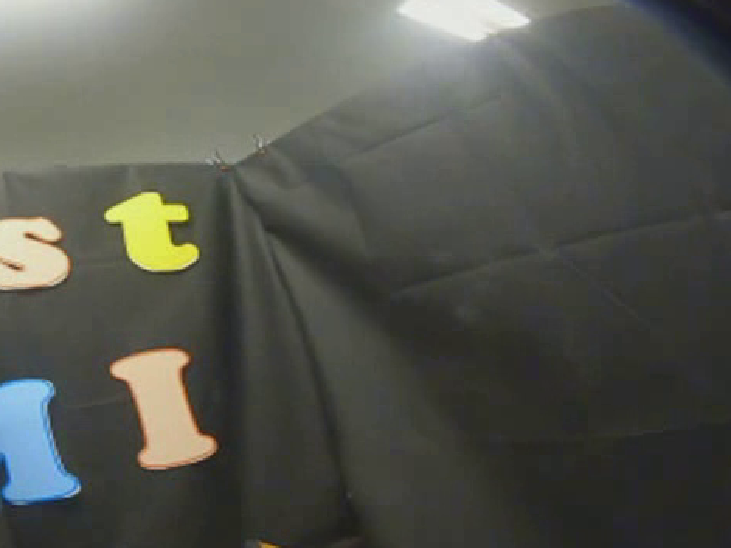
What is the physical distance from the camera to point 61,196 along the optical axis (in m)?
0.95

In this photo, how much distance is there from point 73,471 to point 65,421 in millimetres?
107

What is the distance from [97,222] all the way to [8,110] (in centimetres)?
53.2

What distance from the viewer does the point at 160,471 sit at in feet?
2.68

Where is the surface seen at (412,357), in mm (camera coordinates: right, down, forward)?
(83, 157, 901)

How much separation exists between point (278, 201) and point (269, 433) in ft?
1.78

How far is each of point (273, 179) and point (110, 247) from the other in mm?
391

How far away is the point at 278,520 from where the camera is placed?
0.87 metres

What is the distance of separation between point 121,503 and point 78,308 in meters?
0.44

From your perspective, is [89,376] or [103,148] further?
[103,148]

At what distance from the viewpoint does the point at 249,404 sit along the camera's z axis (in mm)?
933

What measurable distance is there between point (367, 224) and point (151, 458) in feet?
2.10

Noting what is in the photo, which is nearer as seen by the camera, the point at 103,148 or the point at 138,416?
the point at 138,416

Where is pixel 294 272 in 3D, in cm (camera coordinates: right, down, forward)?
(-14.7, -0.1, 104.5)

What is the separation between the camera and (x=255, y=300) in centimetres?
102.3

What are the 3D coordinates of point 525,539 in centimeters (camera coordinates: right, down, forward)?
(32.3, 43.9, 74.0)

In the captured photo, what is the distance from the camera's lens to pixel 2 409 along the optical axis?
68.7 cm

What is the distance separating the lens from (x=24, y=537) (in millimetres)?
614

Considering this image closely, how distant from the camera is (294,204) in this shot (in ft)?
3.48

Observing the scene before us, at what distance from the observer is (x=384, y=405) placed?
90.9 cm
